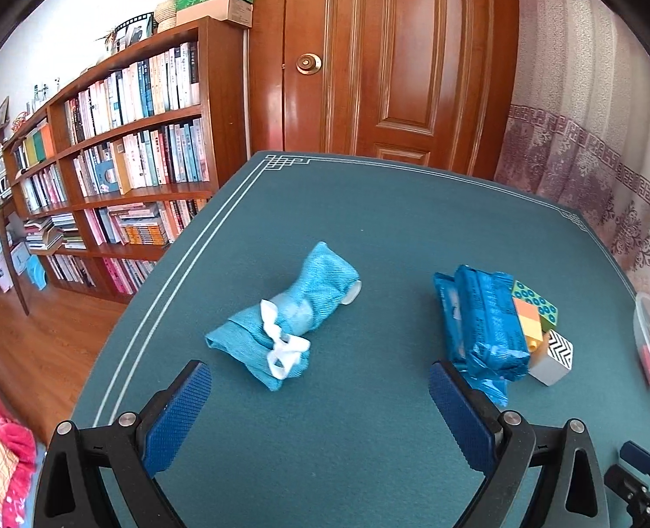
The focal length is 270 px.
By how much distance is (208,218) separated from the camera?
0.302 metres

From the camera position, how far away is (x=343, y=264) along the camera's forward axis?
0.600 feet

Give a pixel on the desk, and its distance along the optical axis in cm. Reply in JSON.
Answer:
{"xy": [362, 222], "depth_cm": 30.4}

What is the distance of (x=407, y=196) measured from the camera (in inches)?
14.22

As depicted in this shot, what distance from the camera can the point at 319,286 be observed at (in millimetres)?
179

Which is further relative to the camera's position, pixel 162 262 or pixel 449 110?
pixel 449 110

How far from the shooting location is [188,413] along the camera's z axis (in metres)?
0.080

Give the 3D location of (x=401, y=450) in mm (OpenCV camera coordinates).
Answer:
(46, 109, 125)

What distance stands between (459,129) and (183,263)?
86.7 cm

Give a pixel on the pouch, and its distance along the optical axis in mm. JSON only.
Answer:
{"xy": [285, 318], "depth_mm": 161}

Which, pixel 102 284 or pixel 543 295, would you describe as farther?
pixel 102 284

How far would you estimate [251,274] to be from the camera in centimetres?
23.4

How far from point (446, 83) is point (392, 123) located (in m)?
0.232

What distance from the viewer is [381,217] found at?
314 mm

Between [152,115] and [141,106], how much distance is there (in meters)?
0.119

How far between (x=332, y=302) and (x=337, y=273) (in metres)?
0.020

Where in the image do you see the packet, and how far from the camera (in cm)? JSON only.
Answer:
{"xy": [484, 321], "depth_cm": 14.6}

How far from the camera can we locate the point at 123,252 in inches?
35.68

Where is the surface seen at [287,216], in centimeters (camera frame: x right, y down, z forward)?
(-4.4, -5.6, 30.9)

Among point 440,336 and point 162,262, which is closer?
point 440,336
